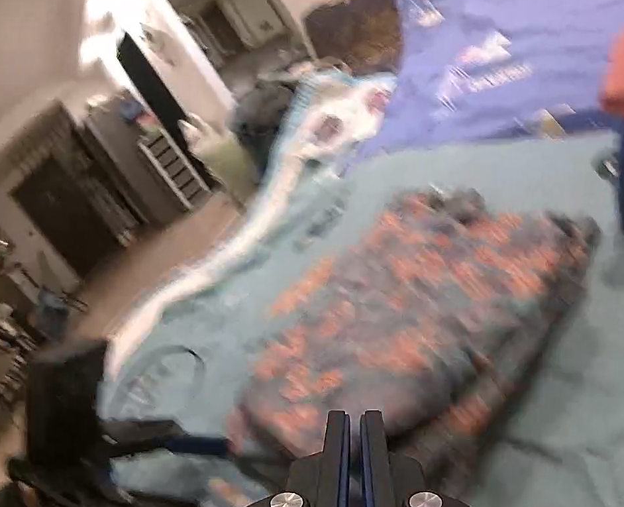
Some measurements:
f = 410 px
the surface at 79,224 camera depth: 443cm.
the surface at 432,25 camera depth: 112cm.
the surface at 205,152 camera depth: 143cm.
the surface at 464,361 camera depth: 19cm.
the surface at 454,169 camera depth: 52cm.
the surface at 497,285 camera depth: 23cm.
